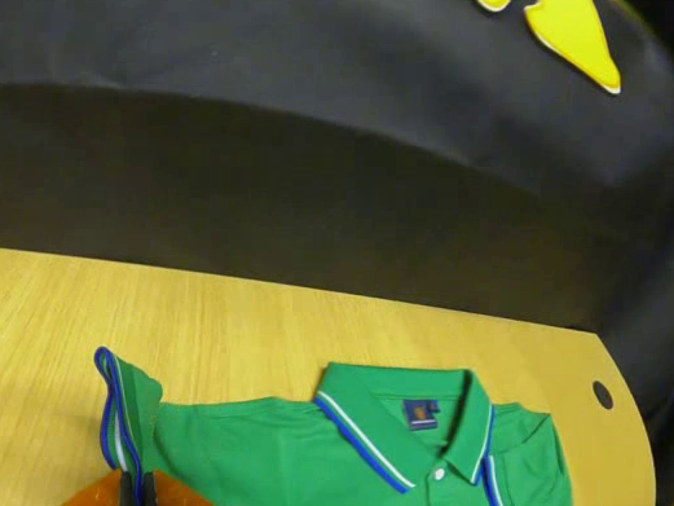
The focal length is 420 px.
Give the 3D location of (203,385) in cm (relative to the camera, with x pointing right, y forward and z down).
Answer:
(-8.4, 25.1, 9.9)

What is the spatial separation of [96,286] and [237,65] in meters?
0.229

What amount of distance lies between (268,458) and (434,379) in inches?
6.77

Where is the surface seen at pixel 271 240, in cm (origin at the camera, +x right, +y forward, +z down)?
(-5.8, 36.5, -1.3)

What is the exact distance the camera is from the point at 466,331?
0.441m

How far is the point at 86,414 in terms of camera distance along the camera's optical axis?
7.42 inches

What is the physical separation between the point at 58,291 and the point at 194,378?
141mm

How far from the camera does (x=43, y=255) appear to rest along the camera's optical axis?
0.986ft

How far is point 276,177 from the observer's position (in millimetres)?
325

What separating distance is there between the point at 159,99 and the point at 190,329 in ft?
0.648

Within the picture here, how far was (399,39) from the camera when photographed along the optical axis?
28.1cm

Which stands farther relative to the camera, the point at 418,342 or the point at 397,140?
the point at 418,342

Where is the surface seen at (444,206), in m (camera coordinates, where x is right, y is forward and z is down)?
(0.104, 0.380, -0.050)

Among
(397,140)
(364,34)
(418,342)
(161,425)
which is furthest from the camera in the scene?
(418,342)

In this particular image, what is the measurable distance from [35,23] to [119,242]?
0.227 metres

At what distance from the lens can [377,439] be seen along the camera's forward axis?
25.6 cm

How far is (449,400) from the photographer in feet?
1.049

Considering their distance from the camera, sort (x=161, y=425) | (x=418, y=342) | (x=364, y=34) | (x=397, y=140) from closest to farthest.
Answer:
1. (x=161, y=425)
2. (x=364, y=34)
3. (x=397, y=140)
4. (x=418, y=342)

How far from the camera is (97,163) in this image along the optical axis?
0.276m

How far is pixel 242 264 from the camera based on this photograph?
1.230 feet

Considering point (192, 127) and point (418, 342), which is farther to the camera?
point (418, 342)

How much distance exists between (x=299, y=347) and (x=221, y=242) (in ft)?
0.403

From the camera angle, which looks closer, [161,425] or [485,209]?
[161,425]
